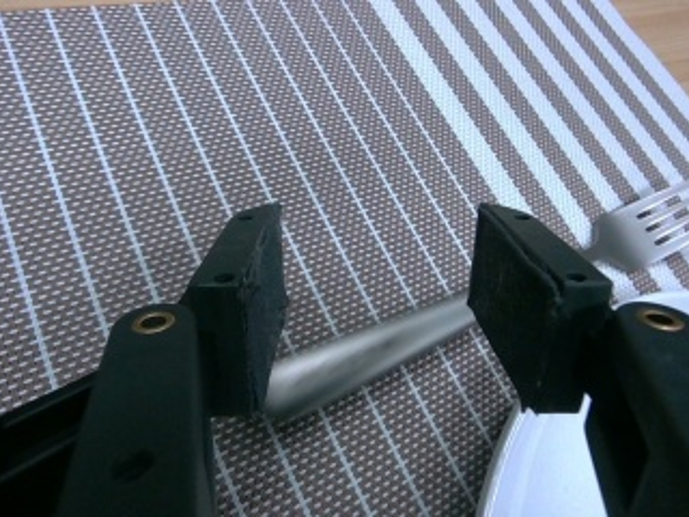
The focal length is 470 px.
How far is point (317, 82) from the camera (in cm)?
16.3
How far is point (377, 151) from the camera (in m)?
0.159
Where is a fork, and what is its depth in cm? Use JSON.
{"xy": [640, 231], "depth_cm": 17.6}
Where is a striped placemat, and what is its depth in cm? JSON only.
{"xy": [110, 123], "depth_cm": 13.5}
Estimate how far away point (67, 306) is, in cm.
11.2
